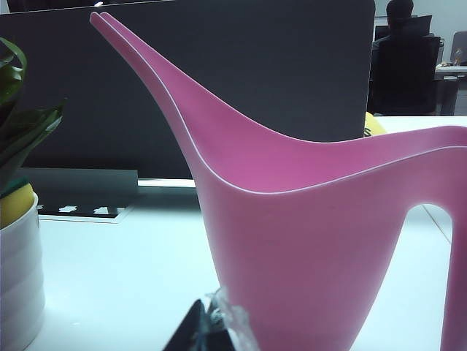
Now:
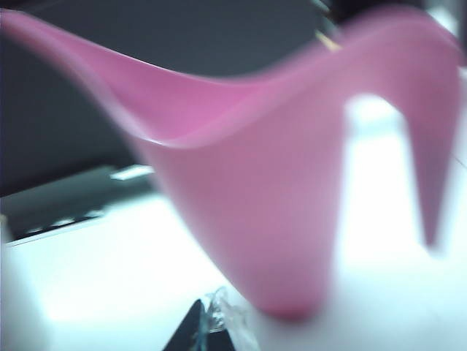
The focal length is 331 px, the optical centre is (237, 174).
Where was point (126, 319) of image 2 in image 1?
[126, 329]
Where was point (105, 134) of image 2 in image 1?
[147, 142]
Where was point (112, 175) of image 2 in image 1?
[139, 182]
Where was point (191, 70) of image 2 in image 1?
[246, 110]
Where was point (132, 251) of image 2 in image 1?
[143, 262]
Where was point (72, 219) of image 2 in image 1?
[91, 211]
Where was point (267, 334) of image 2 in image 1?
out of view
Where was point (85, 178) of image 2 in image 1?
[114, 176]
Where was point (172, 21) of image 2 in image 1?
[243, 63]
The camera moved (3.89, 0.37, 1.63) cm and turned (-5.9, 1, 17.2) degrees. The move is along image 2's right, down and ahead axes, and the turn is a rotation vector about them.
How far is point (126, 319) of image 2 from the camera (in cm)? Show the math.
Same point in image 1: (126, 329)
Lens distortion: small
Corrected for the turn = (126, 329) rotated by (5.9, -1, -17.2) degrees = (169, 315)
Parallax in x = 169 − 126 = 43 px
Pixels from centre = 169 − 237 = -68 px
Depth = (focal length × move right − pixels from centre × move ahead) / parallax = (331 × 3.89 − (-68) × 1.63) / 43 = (1287.59 − (-110.84)) / 43 = 1398.43 / 43 = 32.5 cm
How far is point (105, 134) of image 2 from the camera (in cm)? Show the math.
Same point in image 1: (147, 142)
Lens distortion: small
Corrected for the turn = (147, 142) rotated by (5.9, -1, -17.2) degrees = (129, 137)
Parallax in x = 129 − 105 = 24 px
Pixels from centre = 129 − 237 = -108 px
Depth = (focal length × move right − pixels from centre × move ahead) / parallax = (331 × 3.89 − (-108) × 1.63) / 24 = (1287.59 − (-176.04)) / 24 = 1463.63 / 24 = 61.0 cm
